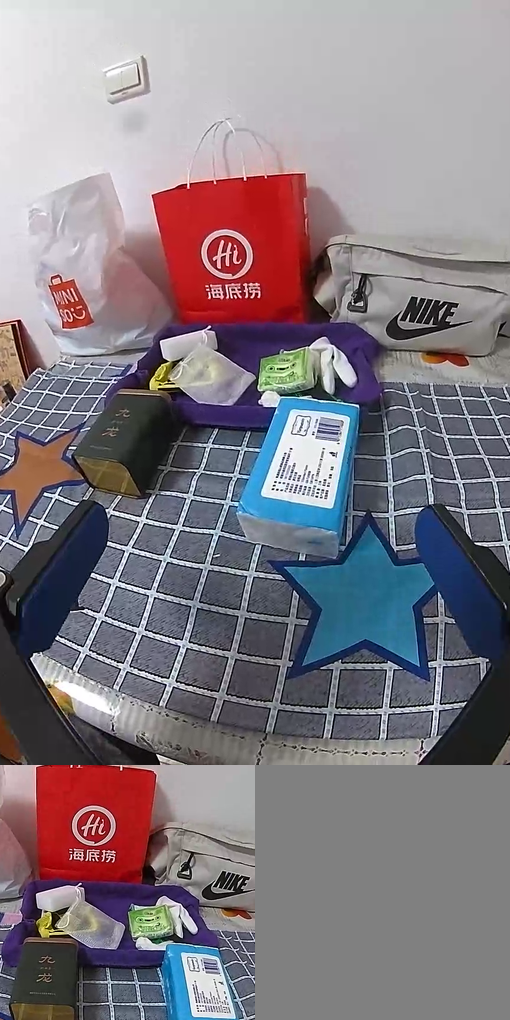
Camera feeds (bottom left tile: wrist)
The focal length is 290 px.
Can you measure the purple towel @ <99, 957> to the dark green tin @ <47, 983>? around 120 millimeters
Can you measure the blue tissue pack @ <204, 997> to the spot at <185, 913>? around 214 millimeters
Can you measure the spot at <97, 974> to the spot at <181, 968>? around 130 millimeters
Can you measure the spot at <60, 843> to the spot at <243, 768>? around 499 millimeters
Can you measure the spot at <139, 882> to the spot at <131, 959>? around 235 millimeters
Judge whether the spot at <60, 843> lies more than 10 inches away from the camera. yes
